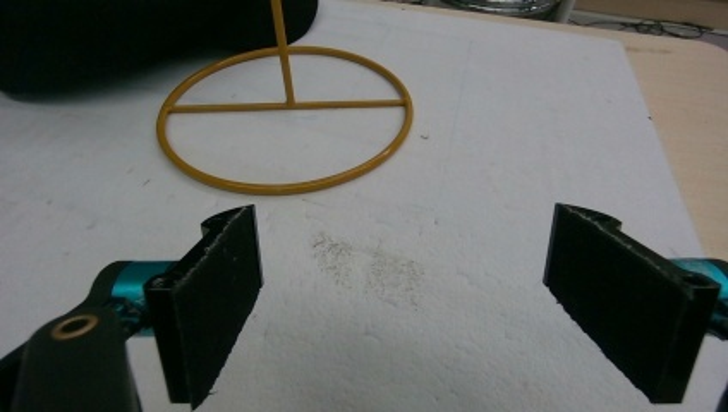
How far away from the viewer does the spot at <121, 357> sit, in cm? 5.1 centimetres.
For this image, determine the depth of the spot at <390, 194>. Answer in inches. 7.5 inches.
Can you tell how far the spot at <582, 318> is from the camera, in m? 0.088 metres.
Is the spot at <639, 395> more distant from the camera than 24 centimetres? No.
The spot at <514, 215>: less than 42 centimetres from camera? Yes.
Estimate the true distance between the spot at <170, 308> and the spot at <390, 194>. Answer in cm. 13.6 centimetres.
